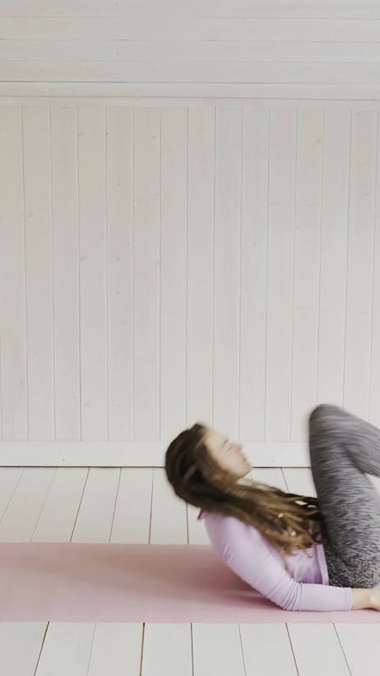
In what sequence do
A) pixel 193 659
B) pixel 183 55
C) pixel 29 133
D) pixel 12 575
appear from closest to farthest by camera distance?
pixel 193 659, pixel 12 575, pixel 183 55, pixel 29 133

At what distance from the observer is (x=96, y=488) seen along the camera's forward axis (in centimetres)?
385

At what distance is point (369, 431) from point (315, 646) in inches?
24.8

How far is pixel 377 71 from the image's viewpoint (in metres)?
3.58

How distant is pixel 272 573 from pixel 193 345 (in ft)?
5.63

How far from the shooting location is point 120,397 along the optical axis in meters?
4.16

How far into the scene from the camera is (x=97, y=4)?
113 inches

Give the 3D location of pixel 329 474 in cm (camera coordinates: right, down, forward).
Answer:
(41, 40, 262)

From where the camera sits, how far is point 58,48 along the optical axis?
10.9 feet

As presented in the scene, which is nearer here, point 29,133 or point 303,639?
point 303,639

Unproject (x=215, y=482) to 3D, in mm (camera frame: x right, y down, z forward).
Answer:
(72, 407, 2539)

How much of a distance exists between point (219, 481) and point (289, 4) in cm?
151

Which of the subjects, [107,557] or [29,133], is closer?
[107,557]

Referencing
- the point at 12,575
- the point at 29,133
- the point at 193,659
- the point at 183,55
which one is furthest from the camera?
the point at 29,133

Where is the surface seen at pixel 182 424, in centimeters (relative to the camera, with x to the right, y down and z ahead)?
(-3, 40, 418)

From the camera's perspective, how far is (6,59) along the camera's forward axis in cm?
350

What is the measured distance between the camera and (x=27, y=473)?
405 cm

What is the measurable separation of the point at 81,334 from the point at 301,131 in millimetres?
1346

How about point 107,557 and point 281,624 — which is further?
point 107,557

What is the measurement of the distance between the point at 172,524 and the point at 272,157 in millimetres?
1691

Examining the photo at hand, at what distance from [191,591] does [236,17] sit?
185 centimetres

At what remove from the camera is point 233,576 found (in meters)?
2.85

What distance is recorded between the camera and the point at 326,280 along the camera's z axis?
13.4ft
